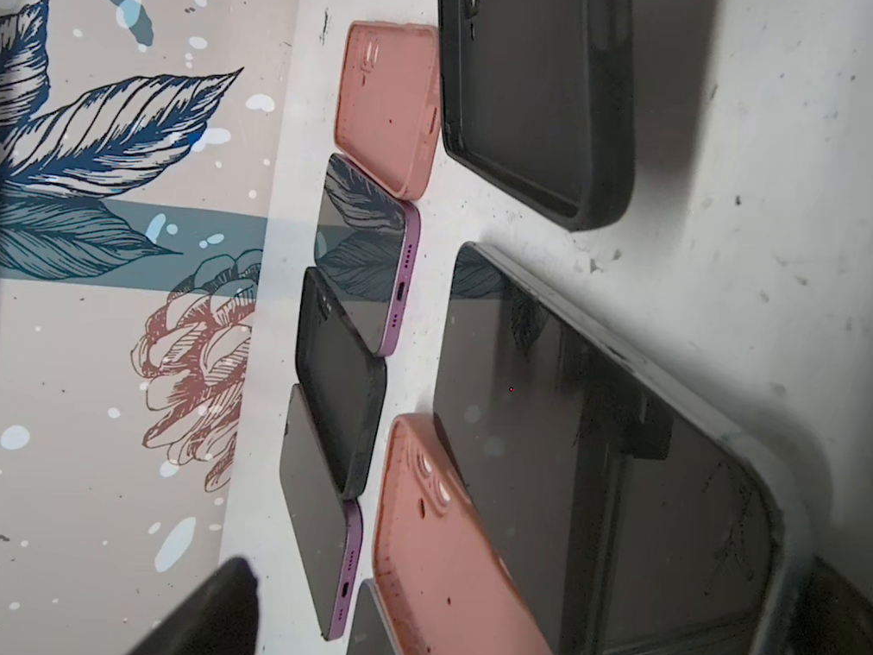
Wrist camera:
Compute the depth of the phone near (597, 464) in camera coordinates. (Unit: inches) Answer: ~5.4 inches.
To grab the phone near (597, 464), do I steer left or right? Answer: Right.
